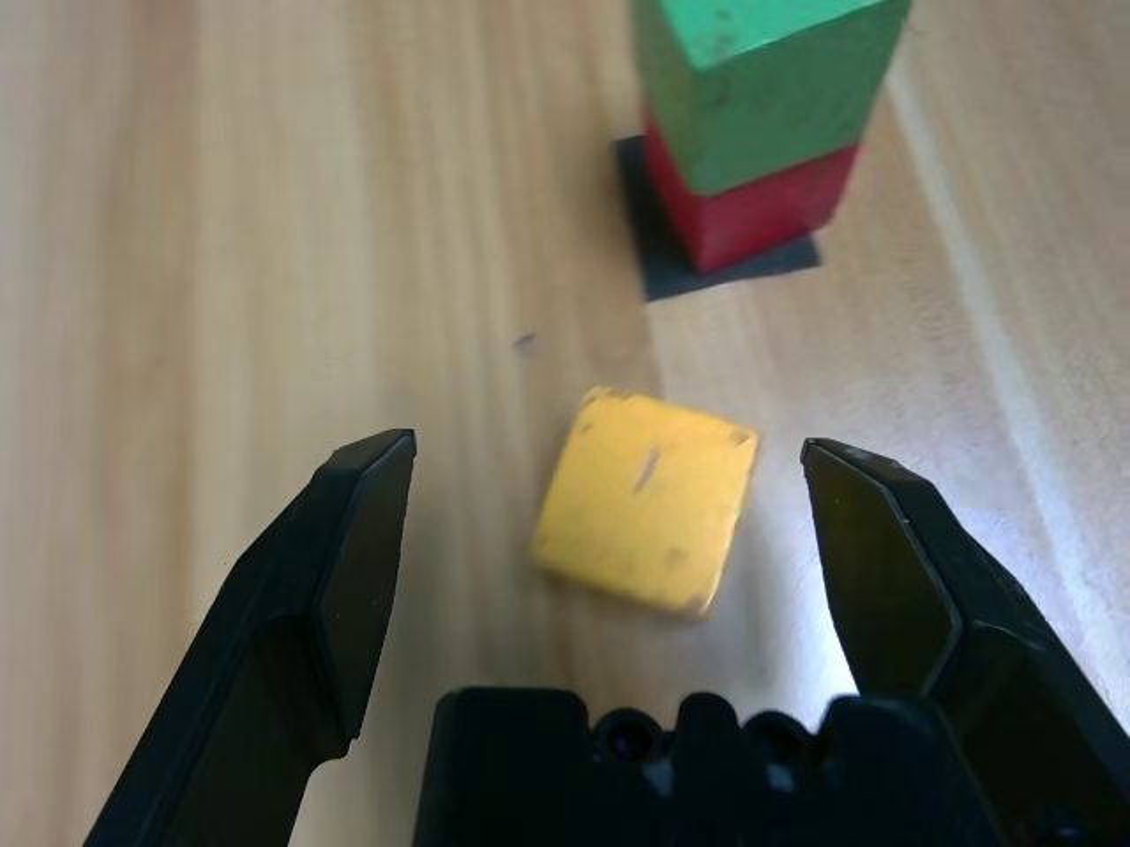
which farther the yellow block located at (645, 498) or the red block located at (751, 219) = red block
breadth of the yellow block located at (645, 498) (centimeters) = 3.6
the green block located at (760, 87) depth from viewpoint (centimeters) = 12.6
